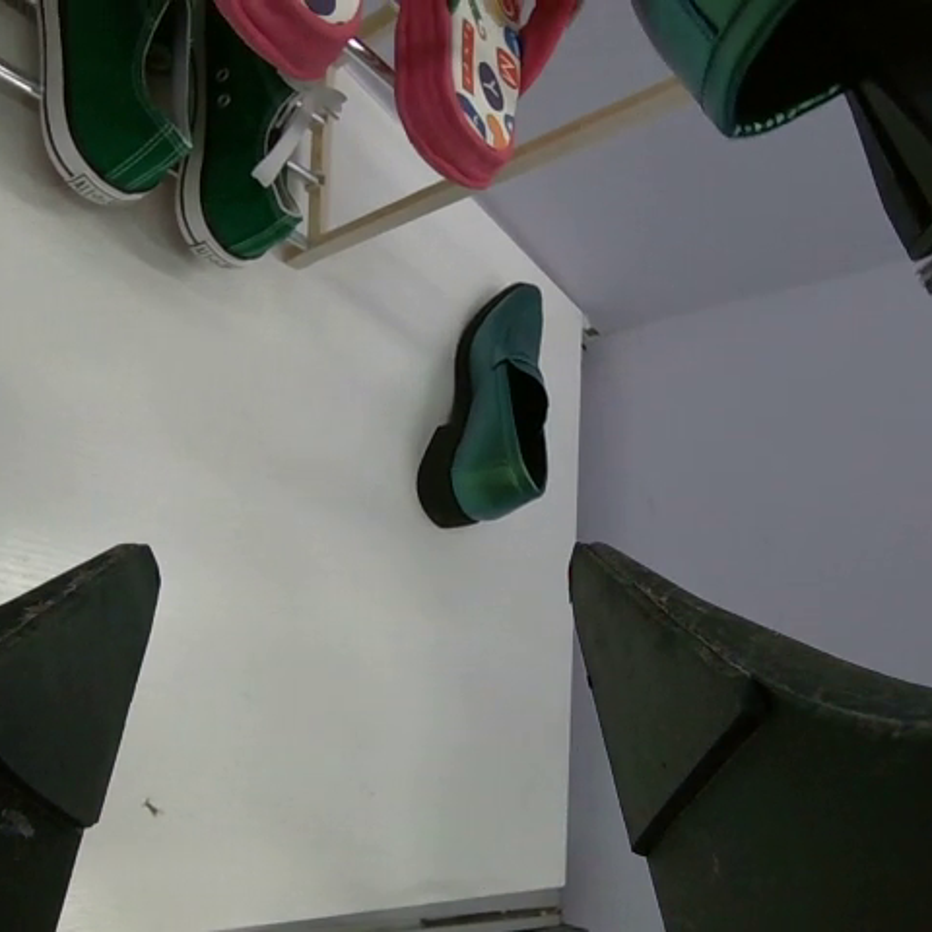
How far across, left or right, is the green sneaker at <237, 204> from the jaws? Answer: Left: 86 millimeters.
Is the gripper's aim off the pink-red patterned flip-flop at <298, 37> by no more than 20 millimeters? Answer: Nope.
Determine the axial distance between the fingertips and the green sneaker at <237, 204>. Answer: 336 millimeters.
Ignoring left-right and up-down, how far ahead of the fingers along the approach axis is the pink-red patterned flip-flop at <298, 37>? Answer: 250 millimeters.
